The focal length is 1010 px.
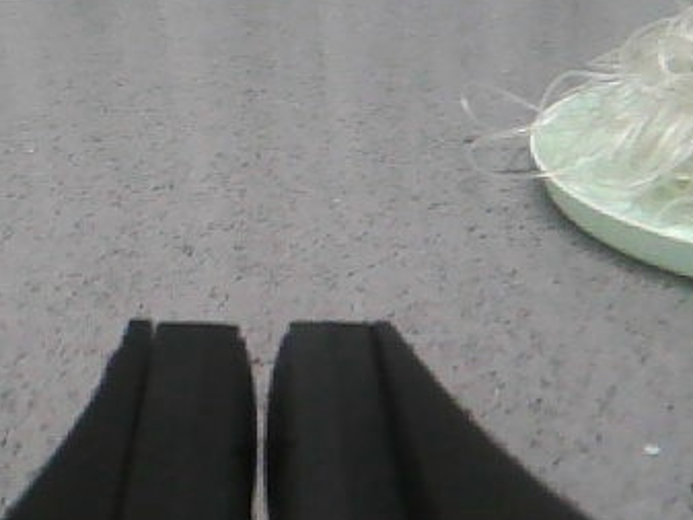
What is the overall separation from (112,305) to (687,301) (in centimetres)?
19.6

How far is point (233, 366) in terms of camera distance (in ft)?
0.351

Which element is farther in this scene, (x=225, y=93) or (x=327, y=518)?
(x=225, y=93)

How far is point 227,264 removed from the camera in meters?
0.380

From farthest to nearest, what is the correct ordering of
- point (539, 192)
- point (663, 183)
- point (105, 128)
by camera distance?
point (105, 128)
point (539, 192)
point (663, 183)

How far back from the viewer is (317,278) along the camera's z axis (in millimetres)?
369

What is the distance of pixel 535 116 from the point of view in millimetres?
503

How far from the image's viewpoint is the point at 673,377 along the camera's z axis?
1.026ft

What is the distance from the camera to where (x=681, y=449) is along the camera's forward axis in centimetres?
28.5

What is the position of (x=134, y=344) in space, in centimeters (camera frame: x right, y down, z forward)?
(-2.3, 0.9, 11.0)

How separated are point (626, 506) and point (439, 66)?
1.167 feet

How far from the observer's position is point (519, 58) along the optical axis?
22.92 inches

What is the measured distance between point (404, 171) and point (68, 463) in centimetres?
37.1

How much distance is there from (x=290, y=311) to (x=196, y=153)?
0.154 meters

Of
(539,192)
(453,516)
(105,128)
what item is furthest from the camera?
(105,128)

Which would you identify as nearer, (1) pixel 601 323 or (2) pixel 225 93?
(1) pixel 601 323

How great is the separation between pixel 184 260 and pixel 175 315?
4.1cm

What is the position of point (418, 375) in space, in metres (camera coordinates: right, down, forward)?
(0.007, 0.012, 0.105)

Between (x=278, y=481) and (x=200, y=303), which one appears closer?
(x=278, y=481)

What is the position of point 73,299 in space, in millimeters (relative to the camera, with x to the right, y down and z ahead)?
(-98, 14, 360)

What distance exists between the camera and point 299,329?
0.116m

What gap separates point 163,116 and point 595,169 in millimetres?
236

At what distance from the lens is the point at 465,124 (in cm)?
49.5
